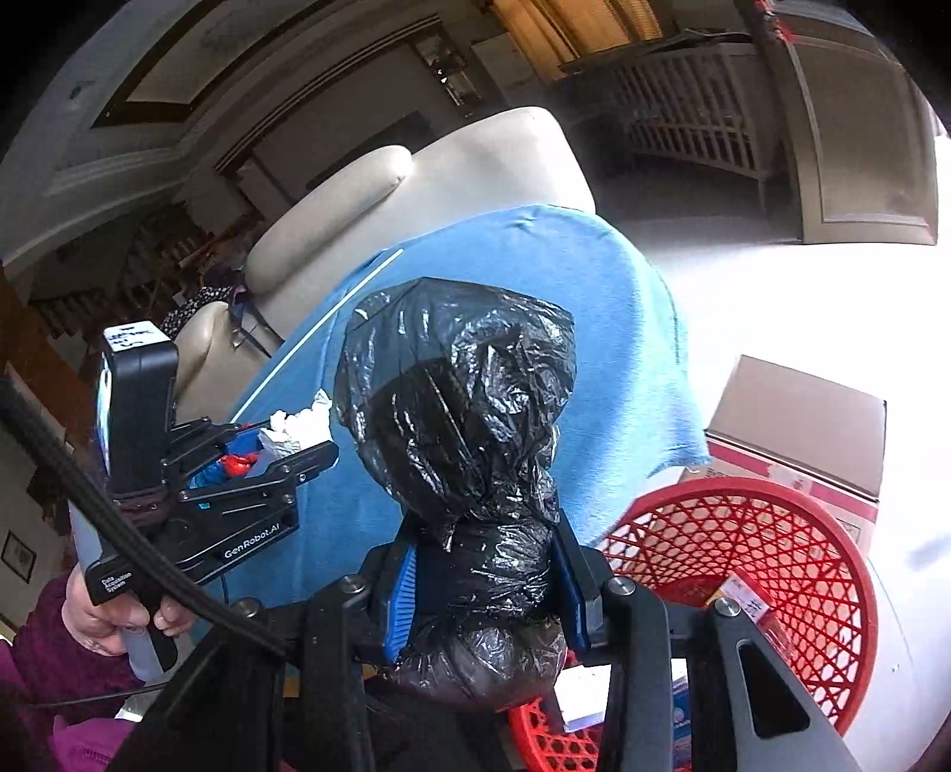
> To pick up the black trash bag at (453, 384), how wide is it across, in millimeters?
59 mm
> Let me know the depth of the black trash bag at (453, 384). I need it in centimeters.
8.5 cm
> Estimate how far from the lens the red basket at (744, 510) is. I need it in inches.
7.9 in
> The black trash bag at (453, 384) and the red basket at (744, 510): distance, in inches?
9.2 in
